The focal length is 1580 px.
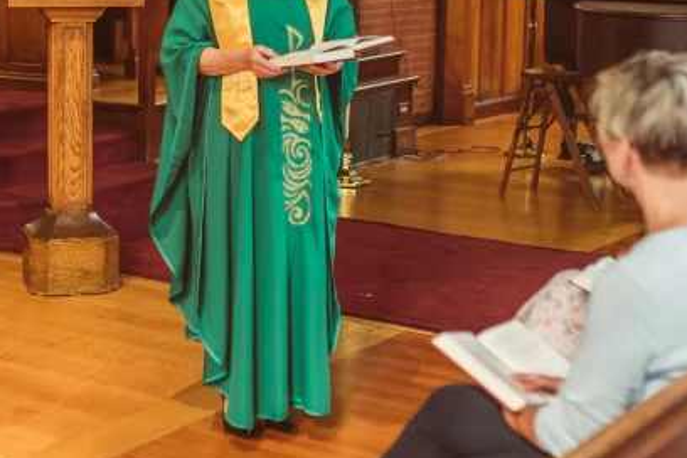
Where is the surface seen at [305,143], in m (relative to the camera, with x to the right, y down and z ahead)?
(-0.10, -0.23, 4.28)

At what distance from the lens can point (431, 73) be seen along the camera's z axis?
10224 millimetres

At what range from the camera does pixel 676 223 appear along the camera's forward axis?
7.98 ft

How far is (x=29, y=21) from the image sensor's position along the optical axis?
9158 mm

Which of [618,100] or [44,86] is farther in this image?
[44,86]

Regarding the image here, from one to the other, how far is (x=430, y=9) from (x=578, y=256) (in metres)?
3.83

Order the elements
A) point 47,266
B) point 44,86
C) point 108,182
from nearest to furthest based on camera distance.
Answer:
1. point 47,266
2. point 108,182
3. point 44,86

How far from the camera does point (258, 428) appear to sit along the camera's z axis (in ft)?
14.3

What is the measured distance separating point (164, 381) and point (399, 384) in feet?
2.31

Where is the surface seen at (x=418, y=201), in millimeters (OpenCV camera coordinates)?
(366, -136, 7720)

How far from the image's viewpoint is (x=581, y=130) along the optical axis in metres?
10.5

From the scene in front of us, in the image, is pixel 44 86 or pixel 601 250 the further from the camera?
pixel 44 86

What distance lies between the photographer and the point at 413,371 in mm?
4932

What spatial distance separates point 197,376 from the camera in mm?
4850

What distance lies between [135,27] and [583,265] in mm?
3771

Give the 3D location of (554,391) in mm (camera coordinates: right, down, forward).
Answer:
(352, 271, 2622)

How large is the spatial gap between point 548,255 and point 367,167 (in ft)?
7.73

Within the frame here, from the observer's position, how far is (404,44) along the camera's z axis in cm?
980

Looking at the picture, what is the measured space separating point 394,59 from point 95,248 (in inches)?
148

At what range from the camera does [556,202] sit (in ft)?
25.4

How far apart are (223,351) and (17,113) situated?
384cm

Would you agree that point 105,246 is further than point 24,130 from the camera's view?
No

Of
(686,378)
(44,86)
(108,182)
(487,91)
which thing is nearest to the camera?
(686,378)
